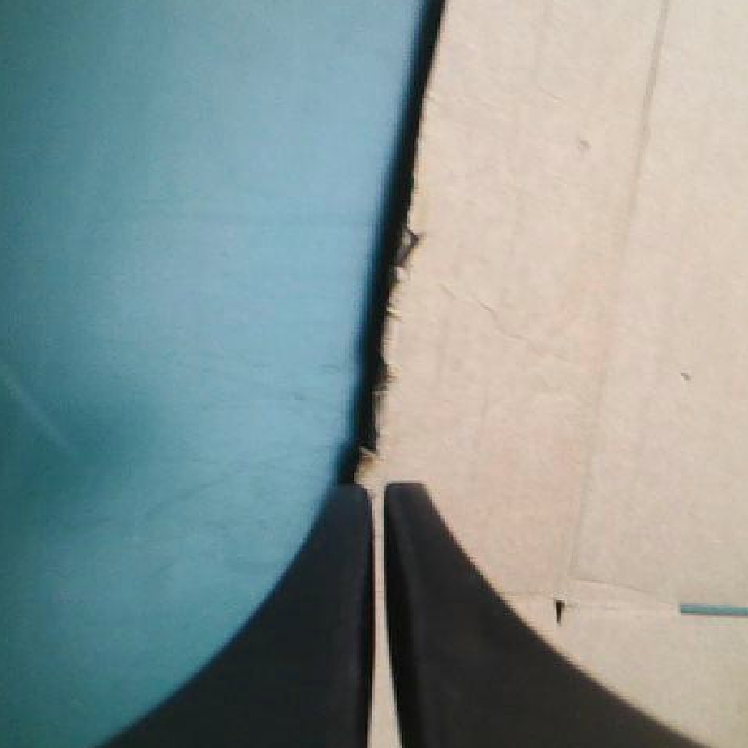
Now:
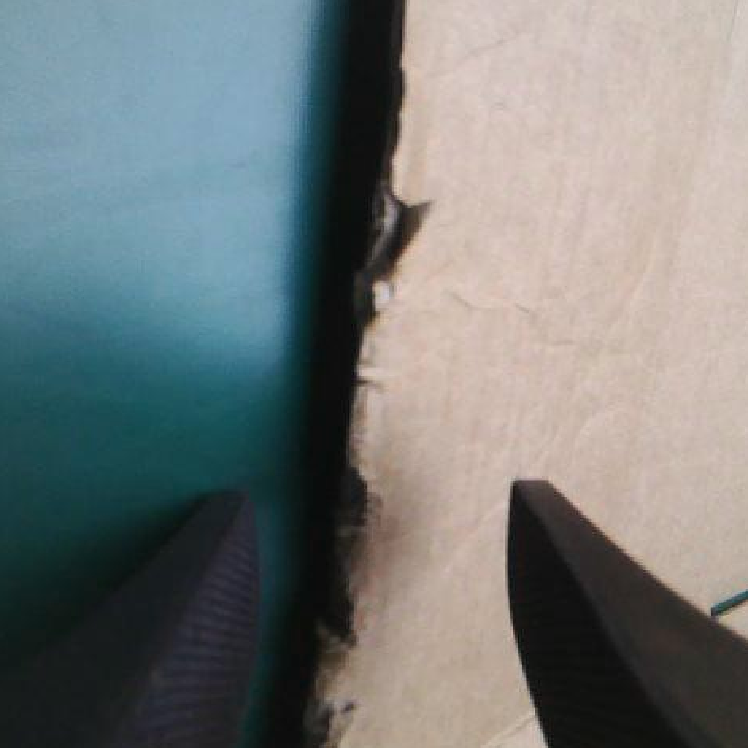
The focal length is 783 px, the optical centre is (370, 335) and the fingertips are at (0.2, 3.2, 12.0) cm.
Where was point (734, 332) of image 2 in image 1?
[668, 379]
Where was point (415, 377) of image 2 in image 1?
[419, 321]
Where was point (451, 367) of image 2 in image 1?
[440, 324]
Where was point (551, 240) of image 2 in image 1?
[505, 275]
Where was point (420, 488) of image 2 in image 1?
[420, 383]
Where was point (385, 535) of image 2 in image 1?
[399, 400]
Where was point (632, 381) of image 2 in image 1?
[576, 383]
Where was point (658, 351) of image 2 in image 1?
[598, 371]
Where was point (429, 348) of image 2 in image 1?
[428, 309]
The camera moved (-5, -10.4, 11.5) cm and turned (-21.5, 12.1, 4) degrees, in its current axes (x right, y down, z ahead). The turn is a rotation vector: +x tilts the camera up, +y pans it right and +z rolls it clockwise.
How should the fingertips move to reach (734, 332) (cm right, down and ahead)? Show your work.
In image 1: (668, 379)
Lens distortion: small
Corrected for the turn = (668, 379) rotated by (21.5, -12.1, -4) degrees = (491, 66)
Parallax in y = 66 - 332 = -266 px
Pixels from centre = 66 - 335 = -269 px
Depth = (focal length * move down - pixels from centre * move ahead) / parallax = (783 * (-10.4) - (-269) * 11.5) / (-266) = (-8143.2 - (-3093.5)) / (-266) = -5049.7 / (-266) = 19.0 cm
Right of the camera = (x - centre x) * depth / focal length = (734 - 370) * 19.0 / 783 = 8.8 cm
Down from the camera = (y - centre y) * depth / focal length = (332 - 335) * 19.0 / 783 = -0.1 cm
Offset = (right, down, depth) - fingertips = (8.8, -0.1, 19.0) - (0.2, 3.2, 12.0) = (8.6, -3.3, 7.0) cm
Between the fingers? no
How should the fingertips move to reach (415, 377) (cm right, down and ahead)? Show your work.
In image 1: (419, 321)
Lens distortion: small
Corrected for the turn = (419, 321) rotated by (21.5, -12.1, -4) degrees = (236, 10)
Parallax in y = 10 - 377 = -367 px
Pixels from centre = 10 - 335 = -325 px
Depth = (focal length * move down - pixels from centre * move ahead) / parallax = (783 * (-10.4) - (-325) * 11.5) / (-367) = (-8143.2 - (-3737.5)) / (-367) = -4405.7 / (-367) = 12.0 cm
Right of the camera = (x - centre x) * depth / focal length = (415 - 370) * 12.0 / 783 = 0.7 cm
Down from the camera = (y - centre y) * depth / focal length = (377 - 335) * 12.0 / 783 = 0.6 cm
Offset = (right, down, depth) - fingertips = (0.7, 0.6, 12.0) - (0.2, 3.2, 12.0) = (0.5, -2.6, 0.0) cm
Between the fingers? no
